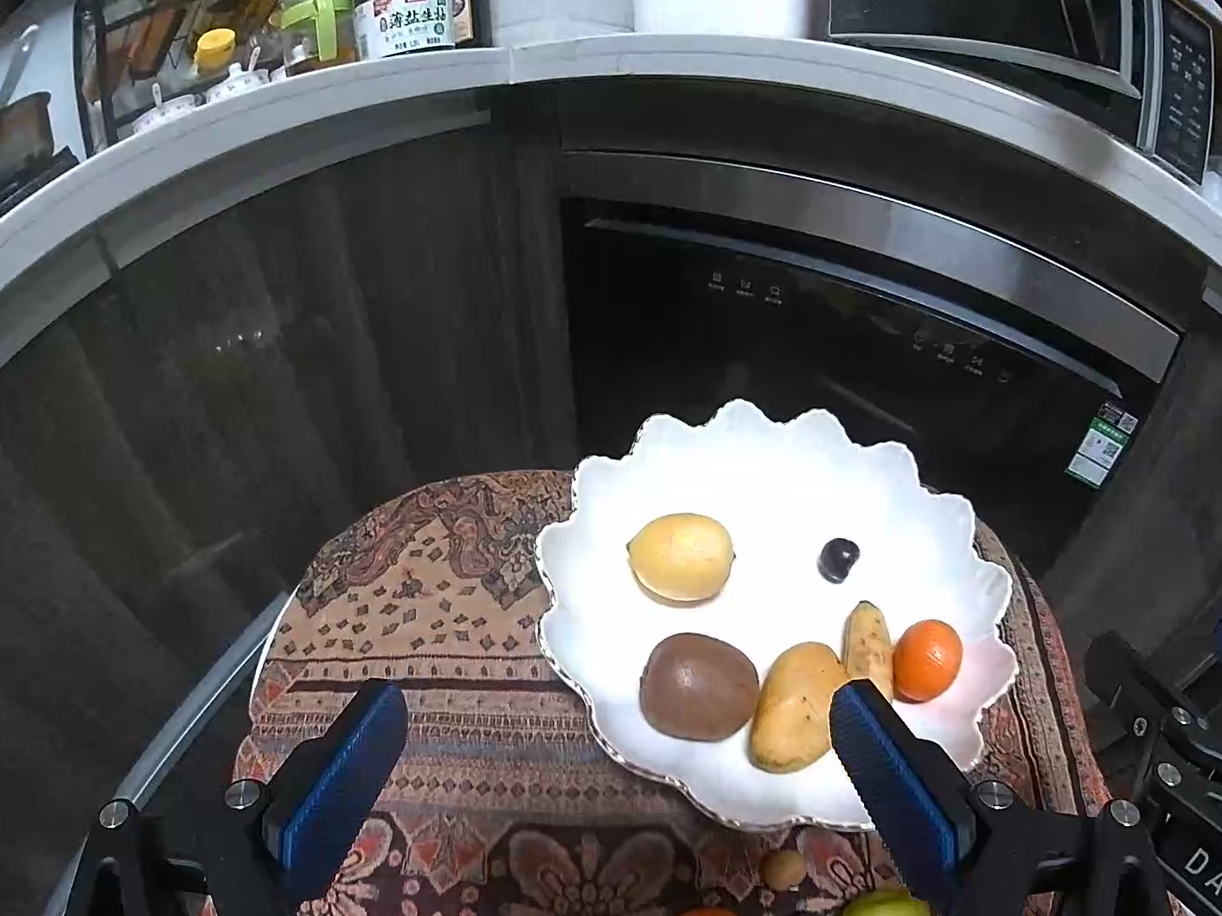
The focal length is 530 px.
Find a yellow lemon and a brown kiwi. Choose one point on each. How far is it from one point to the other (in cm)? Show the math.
Yellow lemon: pixel (680, 556), depth ≈ 30.5 cm
Brown kiwi: pixel (699, 685), depth ≈ 25.1 cm
Difference across the image ≈ 6.1 cm
Depth difference = 30.5 - 25.1 = 5.4 cm
Total distance = √(difference across the image² + depth difference²) = √(6.1² + 5.4²) = 8.1 cm
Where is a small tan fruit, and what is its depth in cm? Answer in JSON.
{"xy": [783, 870], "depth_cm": 21.5}
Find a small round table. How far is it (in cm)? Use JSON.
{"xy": [418, 638], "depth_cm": 32.6}
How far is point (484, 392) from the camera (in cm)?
56.4
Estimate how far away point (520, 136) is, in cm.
41.9
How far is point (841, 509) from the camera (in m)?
0.358
